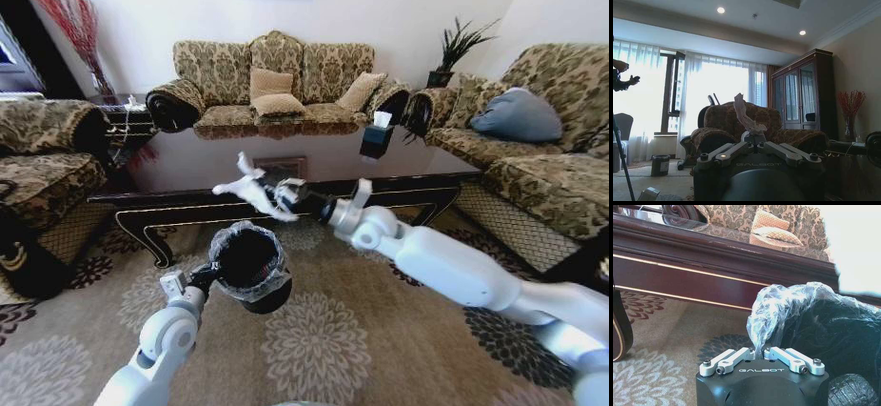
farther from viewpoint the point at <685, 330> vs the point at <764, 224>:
The point at <764, 224>.
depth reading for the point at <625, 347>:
58 cm.
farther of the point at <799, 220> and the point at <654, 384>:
The point at <799, 220>.
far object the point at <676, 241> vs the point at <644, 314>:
The point at <644, 314>.
